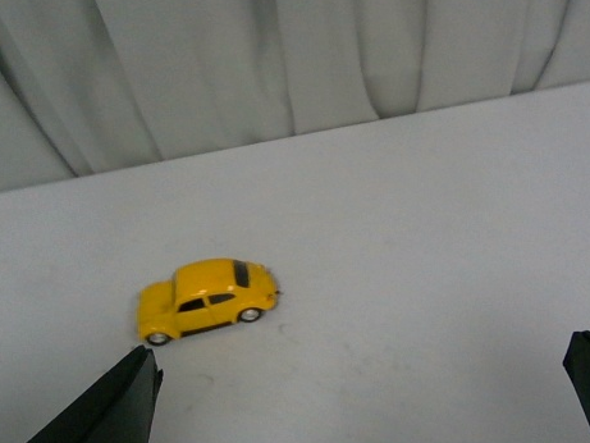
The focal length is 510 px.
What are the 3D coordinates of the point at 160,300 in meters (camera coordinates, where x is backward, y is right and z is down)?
(-0.373, -0.098, 0.058)

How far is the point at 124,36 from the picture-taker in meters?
0.417

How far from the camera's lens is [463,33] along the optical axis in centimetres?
44.6

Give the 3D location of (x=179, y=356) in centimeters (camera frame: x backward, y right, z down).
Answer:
(-37.5, -8.5, 10.0)

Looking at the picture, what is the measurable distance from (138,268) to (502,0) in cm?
38.6

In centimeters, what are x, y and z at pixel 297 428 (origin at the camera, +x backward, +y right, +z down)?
(-32.3, 0.2, 13.3)

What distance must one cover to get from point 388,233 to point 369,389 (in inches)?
6.11

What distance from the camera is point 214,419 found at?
1.099ft

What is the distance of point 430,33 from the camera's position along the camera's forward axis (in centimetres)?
44.5

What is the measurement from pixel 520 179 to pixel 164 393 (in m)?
0.367

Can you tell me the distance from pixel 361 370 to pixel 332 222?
0.158m

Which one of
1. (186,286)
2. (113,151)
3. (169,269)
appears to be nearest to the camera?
(186,286)

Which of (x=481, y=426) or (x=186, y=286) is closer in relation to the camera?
(x=481, y=426)

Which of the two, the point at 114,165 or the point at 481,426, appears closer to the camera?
the point at 481,426

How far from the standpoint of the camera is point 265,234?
467 mm

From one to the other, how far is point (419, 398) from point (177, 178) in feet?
1.123

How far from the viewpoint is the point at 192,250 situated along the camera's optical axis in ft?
1.517

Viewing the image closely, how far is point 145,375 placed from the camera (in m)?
0.093

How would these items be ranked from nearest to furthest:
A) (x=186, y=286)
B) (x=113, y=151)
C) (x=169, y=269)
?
(x=186, y=286) < (x=169, y=269) < (x=113, y=151)

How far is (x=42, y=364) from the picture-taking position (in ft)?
1.277

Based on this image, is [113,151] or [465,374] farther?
[113,151]

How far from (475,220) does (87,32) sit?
367 millimetres

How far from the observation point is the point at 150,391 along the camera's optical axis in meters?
0.097
